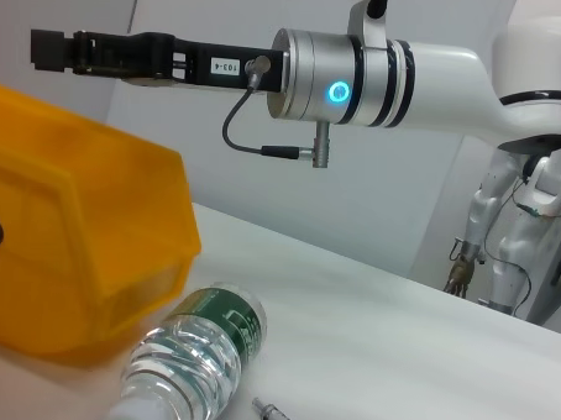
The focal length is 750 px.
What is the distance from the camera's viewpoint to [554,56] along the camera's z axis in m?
0.59

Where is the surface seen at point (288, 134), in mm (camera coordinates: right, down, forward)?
(9, -88, 873)

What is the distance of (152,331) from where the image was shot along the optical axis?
42.1cm

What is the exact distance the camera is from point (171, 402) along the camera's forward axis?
1.190 feet

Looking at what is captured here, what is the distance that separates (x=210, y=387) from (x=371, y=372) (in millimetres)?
215

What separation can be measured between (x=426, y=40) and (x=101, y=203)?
437 millimetres

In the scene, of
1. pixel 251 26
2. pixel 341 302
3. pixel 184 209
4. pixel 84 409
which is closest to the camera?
pixel 84 409

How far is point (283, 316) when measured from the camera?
0.63 metres

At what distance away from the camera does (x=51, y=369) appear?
0.44m

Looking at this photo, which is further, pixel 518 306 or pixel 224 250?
pixel 518 306

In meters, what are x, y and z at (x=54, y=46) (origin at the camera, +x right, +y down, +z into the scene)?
(-0.140, -0.102, 0.473)

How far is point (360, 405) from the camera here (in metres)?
0.52

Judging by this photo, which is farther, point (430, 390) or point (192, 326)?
point (430, 390)

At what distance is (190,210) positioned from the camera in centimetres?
53.6

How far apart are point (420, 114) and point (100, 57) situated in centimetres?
23.1

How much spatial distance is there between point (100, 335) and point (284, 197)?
480 mm

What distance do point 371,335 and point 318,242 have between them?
25.5cm

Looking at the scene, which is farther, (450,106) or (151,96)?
(151,96)

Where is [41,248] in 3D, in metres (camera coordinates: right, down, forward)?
(-0.134, 0.022, 0.419)

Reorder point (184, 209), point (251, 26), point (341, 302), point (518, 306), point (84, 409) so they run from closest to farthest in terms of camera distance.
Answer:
point (84, 409), point (184, 209), point (341, 302), point (251, 26), point (518, 306)

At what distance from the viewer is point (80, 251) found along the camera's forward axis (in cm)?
41.0

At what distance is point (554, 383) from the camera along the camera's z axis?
2.204 ft
